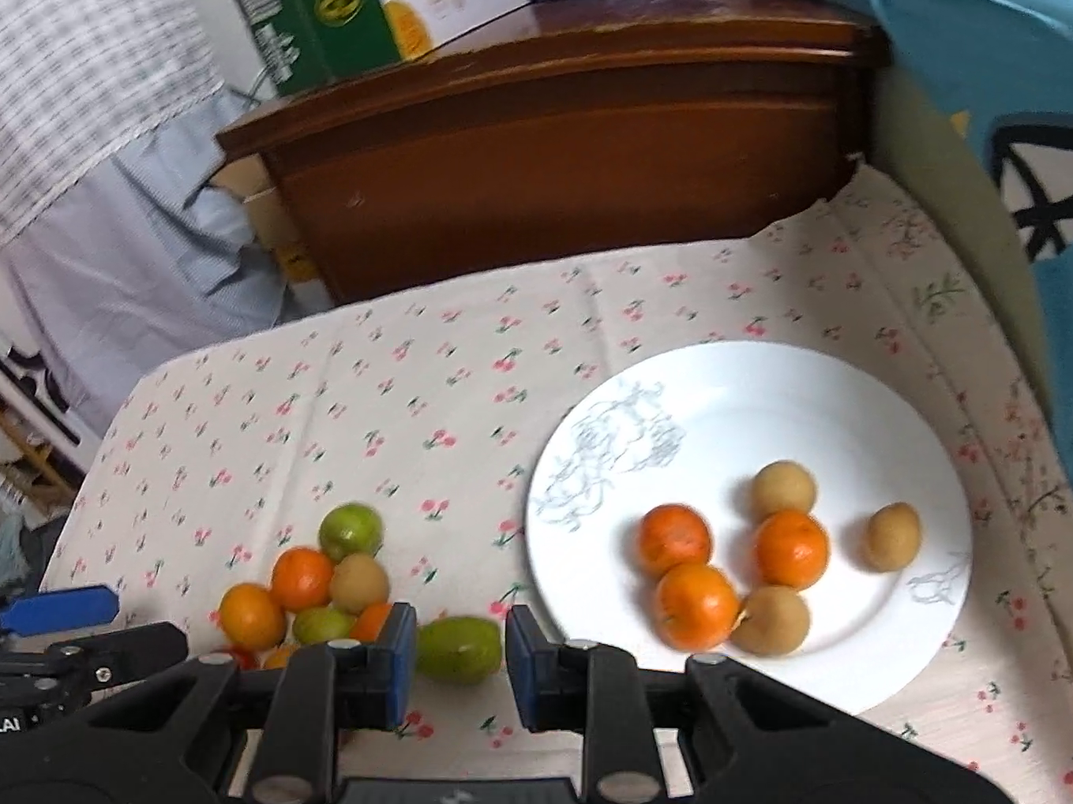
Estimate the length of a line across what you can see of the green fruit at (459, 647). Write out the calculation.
Real span ≈ 2.9 cm
Edge pixels: (459, 615), (459, 686)
Apparent span = 686 - 615 = 71 px
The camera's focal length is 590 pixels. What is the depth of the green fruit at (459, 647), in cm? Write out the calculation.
Distance from the camera = focal length × real span / apparent span = 590 × 2.9 / 71 = 24.1 cm
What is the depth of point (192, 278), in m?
0.626
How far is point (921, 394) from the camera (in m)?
0.222
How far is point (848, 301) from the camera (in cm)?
27.6
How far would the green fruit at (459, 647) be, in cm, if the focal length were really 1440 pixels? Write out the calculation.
Distance from the camera = focal length × real span / apparent span = 1440 × 2.9 / 71 = 58.8 cm
